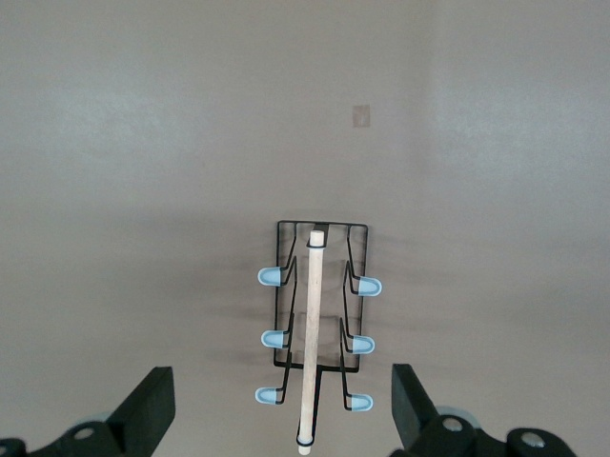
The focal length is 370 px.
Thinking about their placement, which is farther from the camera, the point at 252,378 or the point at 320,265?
the point at 252,378

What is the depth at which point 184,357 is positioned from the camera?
59.5 centimetres

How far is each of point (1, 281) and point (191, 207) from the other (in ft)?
1.15

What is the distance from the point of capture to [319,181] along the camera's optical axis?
1.741 feet

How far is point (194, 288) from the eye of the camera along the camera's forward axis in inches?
22.58

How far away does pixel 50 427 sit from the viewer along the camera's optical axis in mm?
637

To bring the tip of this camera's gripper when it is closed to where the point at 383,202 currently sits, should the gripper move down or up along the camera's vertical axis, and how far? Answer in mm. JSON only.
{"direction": "up", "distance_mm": 106}

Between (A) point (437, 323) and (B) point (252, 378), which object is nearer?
(A) point (437, 323)

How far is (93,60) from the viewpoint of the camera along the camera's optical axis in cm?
52.9

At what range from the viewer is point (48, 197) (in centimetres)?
56.9

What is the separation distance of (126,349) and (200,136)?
36.7 cm

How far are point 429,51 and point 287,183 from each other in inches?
10.26

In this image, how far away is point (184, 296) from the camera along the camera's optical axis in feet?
1.89

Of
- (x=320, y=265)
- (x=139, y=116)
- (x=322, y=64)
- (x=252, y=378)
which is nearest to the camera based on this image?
(x=320, y=265)

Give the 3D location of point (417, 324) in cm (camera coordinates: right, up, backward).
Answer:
(16.5, -13.8, -55.3)

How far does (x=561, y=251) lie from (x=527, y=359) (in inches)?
6.63

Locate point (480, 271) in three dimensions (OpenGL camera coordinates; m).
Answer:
(0.250, -0.057, -0.533)

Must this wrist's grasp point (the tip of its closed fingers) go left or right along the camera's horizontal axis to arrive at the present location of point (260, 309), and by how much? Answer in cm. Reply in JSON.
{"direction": "left", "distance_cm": 6.3}

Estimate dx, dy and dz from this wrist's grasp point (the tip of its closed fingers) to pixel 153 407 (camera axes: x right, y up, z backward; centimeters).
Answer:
(-4.5, 0.0, 3.3)

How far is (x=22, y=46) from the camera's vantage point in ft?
1.75

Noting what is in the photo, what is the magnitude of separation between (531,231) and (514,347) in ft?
0.57

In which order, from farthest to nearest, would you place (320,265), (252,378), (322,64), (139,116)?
(252,378) > (139,116) > (322,64) > (320,265)

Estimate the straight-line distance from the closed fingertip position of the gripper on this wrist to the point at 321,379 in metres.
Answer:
0.45

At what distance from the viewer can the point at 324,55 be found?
0.50 metres

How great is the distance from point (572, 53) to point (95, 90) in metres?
0.66

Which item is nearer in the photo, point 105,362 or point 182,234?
point 182,234

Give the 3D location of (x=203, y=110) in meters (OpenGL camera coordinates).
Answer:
(-0.150, 0.175, -0.528)
